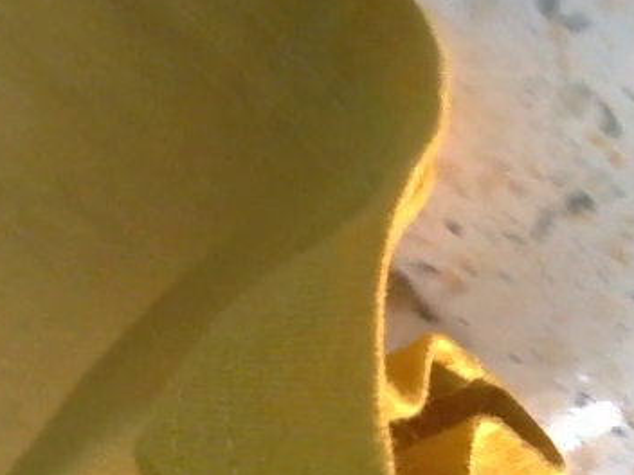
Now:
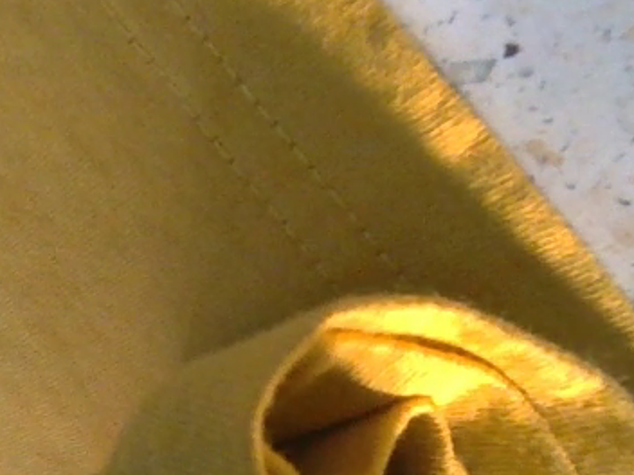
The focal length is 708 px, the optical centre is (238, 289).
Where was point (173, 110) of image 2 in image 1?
out of view
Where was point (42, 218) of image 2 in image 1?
out of view
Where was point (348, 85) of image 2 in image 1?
out of view
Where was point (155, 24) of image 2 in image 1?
out of view
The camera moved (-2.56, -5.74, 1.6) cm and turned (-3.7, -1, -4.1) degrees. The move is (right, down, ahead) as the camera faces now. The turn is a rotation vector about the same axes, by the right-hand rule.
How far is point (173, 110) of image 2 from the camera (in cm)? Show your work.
Same point in image 1: out of view, so can't triangulate
Depth by eye ≈ 7.8 cm
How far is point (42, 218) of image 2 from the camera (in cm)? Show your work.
Same point in image 1: out of view, so can't triangulate
Depth by eye ≈ 9.1 cm
